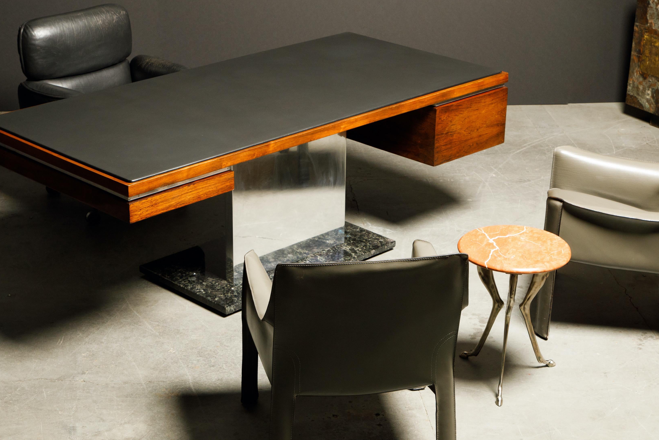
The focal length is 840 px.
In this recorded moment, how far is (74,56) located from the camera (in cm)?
437

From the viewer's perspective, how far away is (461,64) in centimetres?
407

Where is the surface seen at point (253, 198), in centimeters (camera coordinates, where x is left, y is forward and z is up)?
(32, 354, 9)

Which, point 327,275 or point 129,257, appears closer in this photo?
point 327,275

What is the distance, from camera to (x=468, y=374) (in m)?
3.02

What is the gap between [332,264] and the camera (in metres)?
2.21

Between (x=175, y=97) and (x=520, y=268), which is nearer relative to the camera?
(x=520, y=268)

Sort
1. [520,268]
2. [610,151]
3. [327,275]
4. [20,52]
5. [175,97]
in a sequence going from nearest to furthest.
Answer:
[327,275] < [520,268] < [175,97] < [20,52] < [610,151]

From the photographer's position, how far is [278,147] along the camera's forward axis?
3129 millimetres

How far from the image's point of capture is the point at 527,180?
4732 mm

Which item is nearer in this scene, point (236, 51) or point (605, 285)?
point (605, 285)

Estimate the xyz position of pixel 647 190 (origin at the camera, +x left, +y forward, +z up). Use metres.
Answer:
(-1.33, 3.51, 0.12)

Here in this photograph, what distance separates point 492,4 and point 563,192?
2.83 meters

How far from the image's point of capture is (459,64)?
160 inches

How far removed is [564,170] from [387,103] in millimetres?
811

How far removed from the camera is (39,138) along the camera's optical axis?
3.05m

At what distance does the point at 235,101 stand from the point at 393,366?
1555 mm

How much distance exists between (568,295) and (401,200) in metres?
1.19

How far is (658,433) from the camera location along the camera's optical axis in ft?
8.87

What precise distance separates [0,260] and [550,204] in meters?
2.41

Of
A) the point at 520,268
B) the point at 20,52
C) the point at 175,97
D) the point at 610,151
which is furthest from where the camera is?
the point at 610,151

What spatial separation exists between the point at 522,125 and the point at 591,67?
2.71ft

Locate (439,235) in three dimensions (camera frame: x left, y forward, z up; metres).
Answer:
(-0.53, 4.07, -0.07)
